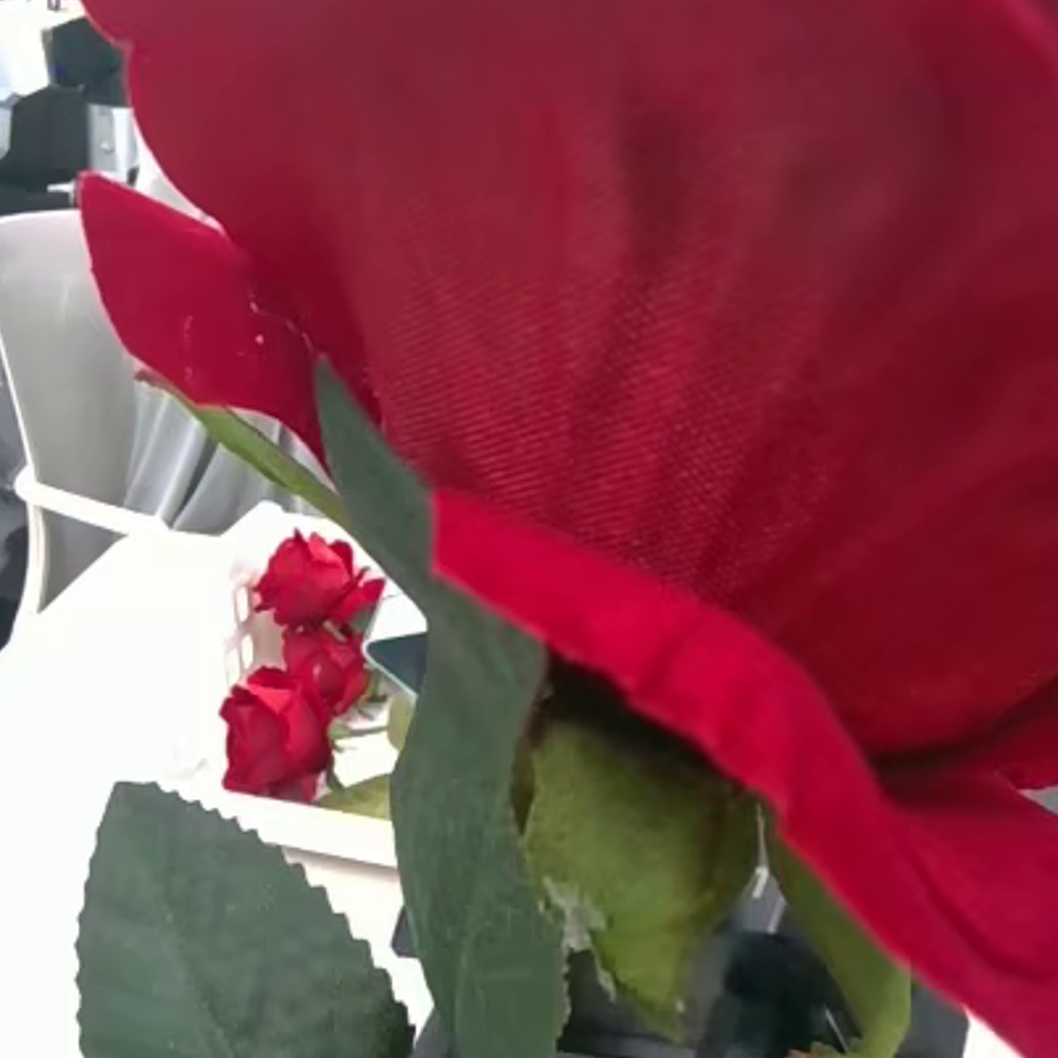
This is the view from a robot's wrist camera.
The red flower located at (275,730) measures 6.1 centimeters across.
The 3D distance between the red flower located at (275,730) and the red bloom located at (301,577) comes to 13.8 centimeters.
